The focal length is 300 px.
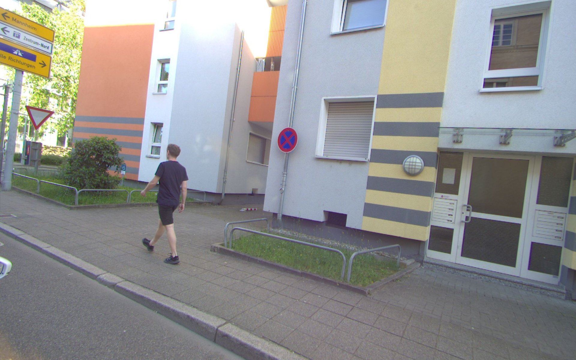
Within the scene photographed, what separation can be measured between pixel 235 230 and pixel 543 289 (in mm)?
6147

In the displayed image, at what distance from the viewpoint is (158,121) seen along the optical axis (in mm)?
13332

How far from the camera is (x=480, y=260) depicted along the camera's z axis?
18.4 feet

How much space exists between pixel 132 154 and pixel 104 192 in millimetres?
5611

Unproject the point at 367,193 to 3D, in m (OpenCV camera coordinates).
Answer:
(1.65, 0.10, 6.30)

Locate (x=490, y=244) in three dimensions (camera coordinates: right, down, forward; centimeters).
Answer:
(376, 100, 552)

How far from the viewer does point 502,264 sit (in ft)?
17.7

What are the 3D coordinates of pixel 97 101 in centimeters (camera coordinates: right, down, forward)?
(-985, -428, 1520)

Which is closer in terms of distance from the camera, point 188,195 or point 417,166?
point 188,195

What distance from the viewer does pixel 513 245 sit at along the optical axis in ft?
17.5

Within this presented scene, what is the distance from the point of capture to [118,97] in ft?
47.7

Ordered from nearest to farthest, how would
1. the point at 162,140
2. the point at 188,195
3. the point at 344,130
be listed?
the point at 188,195 < the point at 344,130 < the point at 162,140

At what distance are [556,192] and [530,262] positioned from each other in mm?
1241

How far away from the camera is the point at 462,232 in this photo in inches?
228

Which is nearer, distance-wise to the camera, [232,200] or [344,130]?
[344,130]

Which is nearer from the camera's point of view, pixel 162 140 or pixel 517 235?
pixel 517 235

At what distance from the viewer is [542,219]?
518 centimetres

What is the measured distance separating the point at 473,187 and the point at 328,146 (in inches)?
123

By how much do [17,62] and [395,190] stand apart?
11802 mm

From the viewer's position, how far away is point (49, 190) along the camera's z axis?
374 inches

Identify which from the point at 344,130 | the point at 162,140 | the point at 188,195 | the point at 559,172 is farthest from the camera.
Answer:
the point at 162,140

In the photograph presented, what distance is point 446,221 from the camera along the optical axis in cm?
593

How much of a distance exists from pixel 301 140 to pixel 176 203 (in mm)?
3525
